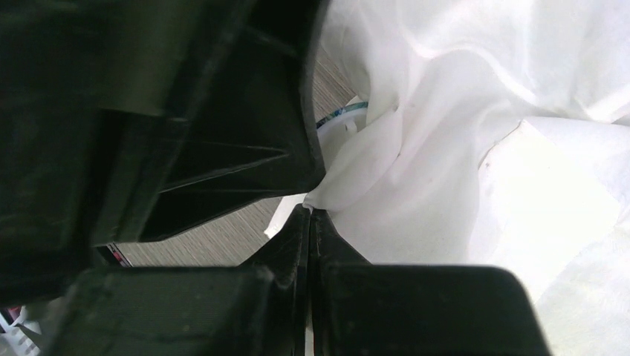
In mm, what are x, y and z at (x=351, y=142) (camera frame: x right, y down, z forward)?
(20, -21, 185)

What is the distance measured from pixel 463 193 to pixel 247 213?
0.160 meters

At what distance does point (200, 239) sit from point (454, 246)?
19.6cm

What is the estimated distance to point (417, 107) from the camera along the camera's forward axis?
21.4 centimetres

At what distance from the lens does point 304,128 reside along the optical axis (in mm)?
97

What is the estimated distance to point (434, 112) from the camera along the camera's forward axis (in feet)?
0.710

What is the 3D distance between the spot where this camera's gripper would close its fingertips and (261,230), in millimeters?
115

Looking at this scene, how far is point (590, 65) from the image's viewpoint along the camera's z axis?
205 mm

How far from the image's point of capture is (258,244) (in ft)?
0.838

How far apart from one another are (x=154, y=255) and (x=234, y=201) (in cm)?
20.6

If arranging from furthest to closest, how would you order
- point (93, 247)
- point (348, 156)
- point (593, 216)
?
point (593, 216) > point (348, 156) > point (93, 247)

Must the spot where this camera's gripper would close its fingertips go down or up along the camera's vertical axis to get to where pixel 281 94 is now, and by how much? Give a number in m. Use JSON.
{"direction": "up", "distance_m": 0.038}

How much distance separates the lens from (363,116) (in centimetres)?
19.7

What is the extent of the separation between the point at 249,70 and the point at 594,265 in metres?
0.254

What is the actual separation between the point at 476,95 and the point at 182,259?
10.20 inches

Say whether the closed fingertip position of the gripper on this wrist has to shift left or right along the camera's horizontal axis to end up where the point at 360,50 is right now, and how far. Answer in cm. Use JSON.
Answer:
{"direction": "right", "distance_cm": 3.0}

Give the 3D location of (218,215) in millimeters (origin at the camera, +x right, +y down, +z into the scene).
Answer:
(-32, 12, 106)

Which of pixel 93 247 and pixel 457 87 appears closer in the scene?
pixel 93 247

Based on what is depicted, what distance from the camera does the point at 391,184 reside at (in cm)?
21.4

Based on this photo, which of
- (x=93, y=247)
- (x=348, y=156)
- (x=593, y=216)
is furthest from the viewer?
(x=593, y=216)

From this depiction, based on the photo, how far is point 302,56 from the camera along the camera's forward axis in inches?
2.62

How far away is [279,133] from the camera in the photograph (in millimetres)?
97

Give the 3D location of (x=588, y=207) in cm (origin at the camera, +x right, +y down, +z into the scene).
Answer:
(17.6, 1.8, 20.6)

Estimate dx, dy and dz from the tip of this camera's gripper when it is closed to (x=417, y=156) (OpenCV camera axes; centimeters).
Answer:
(7.1, -3.2, 6.6)

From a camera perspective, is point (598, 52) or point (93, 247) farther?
point (598, 52)

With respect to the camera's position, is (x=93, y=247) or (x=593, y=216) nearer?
(x=93, y=247)

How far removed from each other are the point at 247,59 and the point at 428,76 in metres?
0.181
